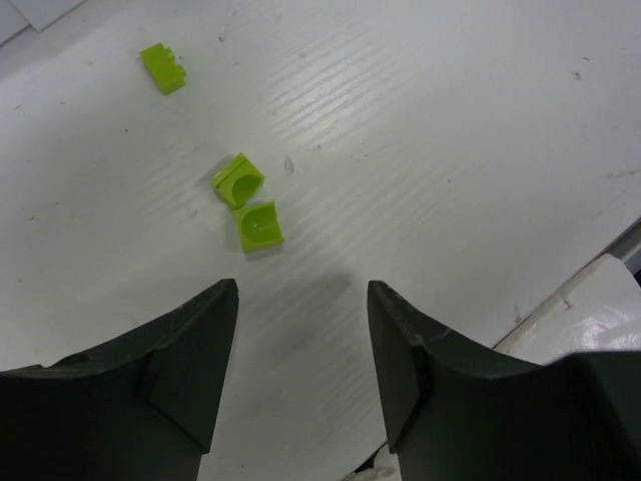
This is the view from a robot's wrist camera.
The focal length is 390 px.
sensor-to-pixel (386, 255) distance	16.7 cm
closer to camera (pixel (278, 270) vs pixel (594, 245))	pixel (278, 270)
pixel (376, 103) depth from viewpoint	17.1 cm
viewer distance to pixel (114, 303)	14.8 cm
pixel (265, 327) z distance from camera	15.7 cm
